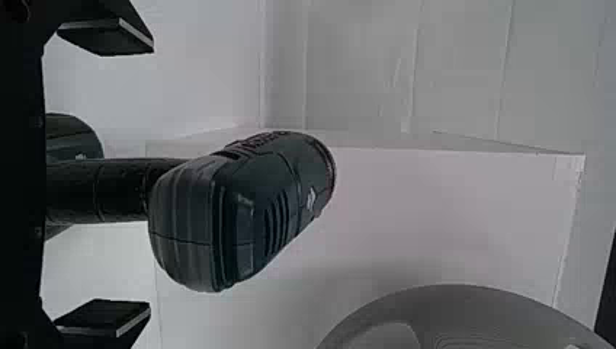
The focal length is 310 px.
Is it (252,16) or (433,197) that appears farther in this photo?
(252,16)

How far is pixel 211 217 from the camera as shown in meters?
0.09

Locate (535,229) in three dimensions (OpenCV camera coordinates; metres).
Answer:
(0.214, 0.049, 0.291)

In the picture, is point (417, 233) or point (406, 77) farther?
point (406, 77)

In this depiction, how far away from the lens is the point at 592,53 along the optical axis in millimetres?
798

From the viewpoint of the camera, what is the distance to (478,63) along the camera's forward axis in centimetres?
81.6

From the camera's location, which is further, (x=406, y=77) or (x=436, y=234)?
(x=406, y=77)

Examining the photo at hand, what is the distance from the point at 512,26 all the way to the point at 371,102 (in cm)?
40.1

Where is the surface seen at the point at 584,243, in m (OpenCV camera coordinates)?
(0.784, 0.189, 0.878)

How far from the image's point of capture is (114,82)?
25.7 centimetres

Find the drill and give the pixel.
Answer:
(243, 210)

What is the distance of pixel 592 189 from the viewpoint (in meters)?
0.85

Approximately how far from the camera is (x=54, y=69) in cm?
20.1

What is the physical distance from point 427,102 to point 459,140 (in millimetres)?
485

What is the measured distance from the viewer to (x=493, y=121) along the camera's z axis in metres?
0.84

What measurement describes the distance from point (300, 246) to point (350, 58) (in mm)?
657

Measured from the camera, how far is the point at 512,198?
28.7 centimetres

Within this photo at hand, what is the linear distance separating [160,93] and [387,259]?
11.37 inches
